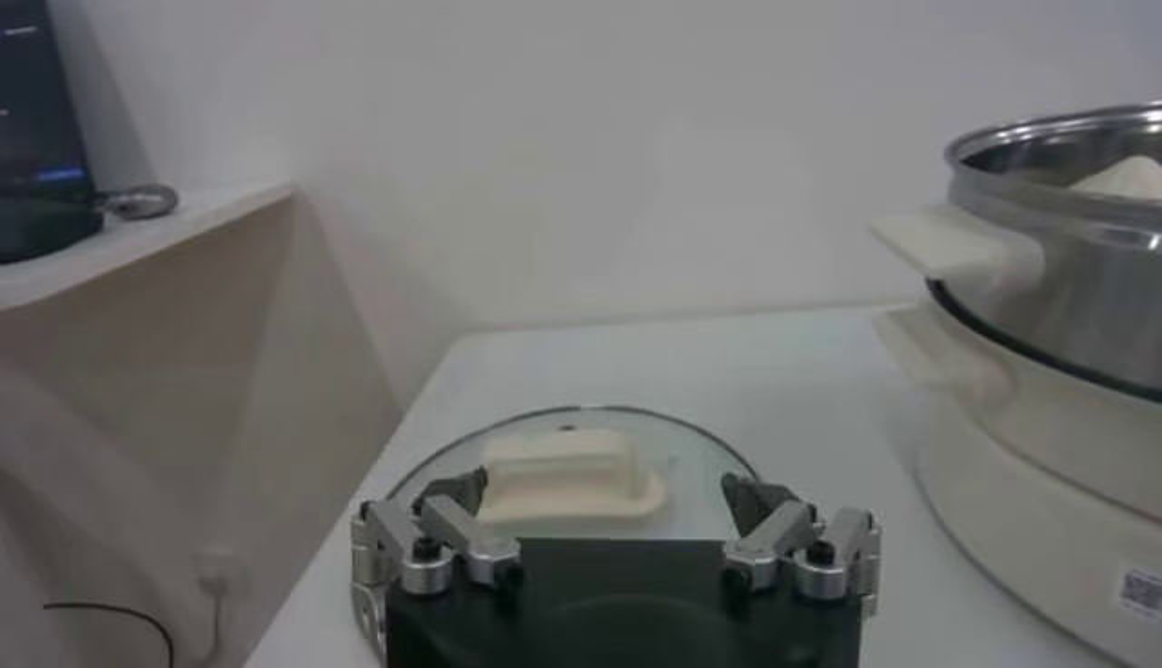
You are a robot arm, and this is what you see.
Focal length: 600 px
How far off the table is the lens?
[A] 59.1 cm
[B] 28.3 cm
B
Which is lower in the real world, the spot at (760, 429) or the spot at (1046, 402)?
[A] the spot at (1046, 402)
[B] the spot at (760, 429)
B
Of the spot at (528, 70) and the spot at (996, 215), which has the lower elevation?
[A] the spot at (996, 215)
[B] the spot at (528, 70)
A
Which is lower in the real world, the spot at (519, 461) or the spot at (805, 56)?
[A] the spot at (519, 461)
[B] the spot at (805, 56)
A
